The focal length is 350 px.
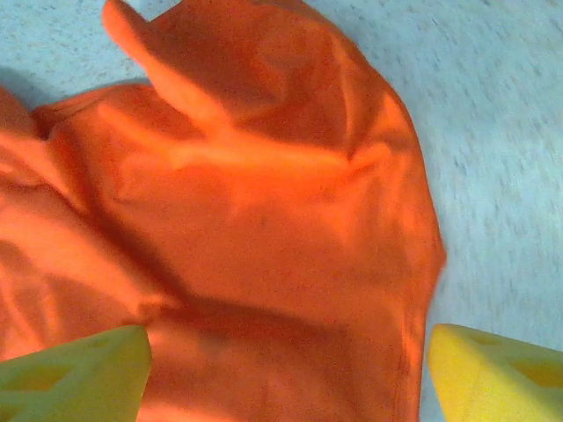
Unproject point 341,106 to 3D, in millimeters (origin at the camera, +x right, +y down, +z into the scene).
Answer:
(39, -71, 228)

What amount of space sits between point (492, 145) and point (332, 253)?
5.08 inches

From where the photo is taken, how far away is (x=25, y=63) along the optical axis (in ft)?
0.980

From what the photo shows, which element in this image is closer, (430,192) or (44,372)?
(44,372)

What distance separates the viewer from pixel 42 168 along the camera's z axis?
0.844 ft

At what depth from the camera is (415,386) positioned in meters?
0.226

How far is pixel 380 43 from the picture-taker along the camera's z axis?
245mm

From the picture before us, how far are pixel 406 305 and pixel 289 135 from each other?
0.138 m

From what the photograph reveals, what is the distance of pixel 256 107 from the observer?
215 mm

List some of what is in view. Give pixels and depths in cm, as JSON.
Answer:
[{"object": "table", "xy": [493, 132], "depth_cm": 22.9}, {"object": "cloth", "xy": [264, 220], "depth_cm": 25.3}]

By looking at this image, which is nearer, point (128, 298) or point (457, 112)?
point (457, 112)

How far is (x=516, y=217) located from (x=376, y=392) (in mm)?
148

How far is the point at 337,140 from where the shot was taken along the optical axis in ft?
0.749

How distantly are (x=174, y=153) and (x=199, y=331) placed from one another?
0.131 meters

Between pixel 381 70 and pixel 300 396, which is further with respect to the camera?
pixel 381 70

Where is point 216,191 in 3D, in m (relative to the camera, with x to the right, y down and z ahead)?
(-0.049, -0.017, 0.254)

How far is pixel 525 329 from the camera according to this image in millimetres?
220

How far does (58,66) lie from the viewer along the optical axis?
0.293 meters
